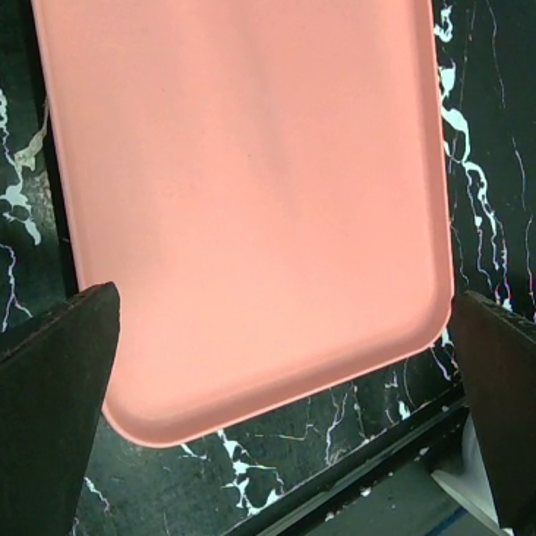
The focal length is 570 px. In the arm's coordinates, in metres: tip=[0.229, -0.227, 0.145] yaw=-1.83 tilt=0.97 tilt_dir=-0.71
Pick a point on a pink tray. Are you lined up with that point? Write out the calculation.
Pink tray: at (236, 21)
Where the gripper would land, going straight down: (133, 262)
Gap right in the image ≈ 0.050 m
Gap up in the image ≈ 0.118 m
Image right, in the arm's axes = (cos(yaw), sin(yaw)) = (cos(-1.83), sin(-1.83)) = (-0.256, -0.967)
Image up, in the arm's axes = (-sin(yaw), cos(yaw)) = (0.967, -0.256)
Move = gap right × image right + gap up × image up = 0.050 × (-0.256, -0.967) + 0.118 × (0.967, -0.256) = (0.101, -0.079) m
New position = tip + move = (0.229, -0.227) + (0.101, -0.079) = (0.330, -0.306) m
Length of the move = √(0.101² + (-0.079)²) = 0.128 m
Lined up (within 0.02 m)? 0.128 ≥ 0.02, so no
